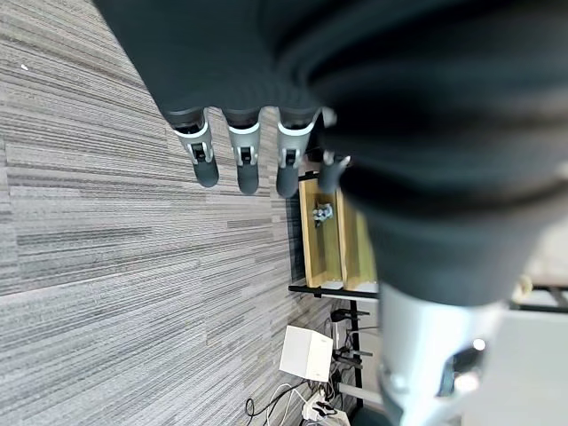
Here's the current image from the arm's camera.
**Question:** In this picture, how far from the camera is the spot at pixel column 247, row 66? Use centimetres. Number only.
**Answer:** 6.5

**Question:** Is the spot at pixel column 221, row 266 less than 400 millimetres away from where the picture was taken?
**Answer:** No

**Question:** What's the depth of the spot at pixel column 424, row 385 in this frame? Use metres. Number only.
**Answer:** 0.077

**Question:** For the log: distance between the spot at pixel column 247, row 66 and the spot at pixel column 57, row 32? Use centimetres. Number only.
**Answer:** 75.1

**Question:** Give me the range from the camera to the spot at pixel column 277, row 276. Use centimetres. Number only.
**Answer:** 120.9

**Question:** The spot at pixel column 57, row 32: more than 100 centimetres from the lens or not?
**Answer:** No

